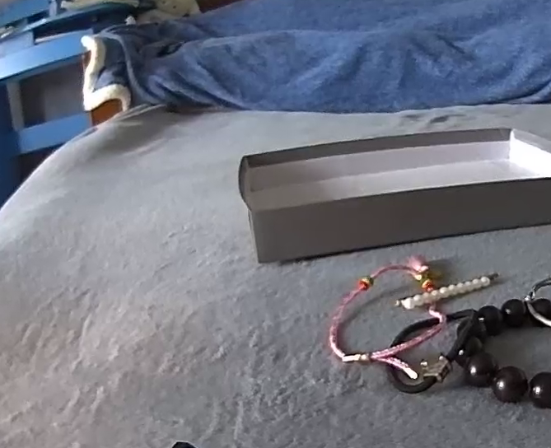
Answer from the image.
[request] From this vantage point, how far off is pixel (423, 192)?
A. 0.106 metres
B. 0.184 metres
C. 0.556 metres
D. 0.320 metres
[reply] D
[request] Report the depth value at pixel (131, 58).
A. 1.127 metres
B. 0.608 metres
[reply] A
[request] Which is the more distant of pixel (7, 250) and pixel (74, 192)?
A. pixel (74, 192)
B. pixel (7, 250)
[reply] A
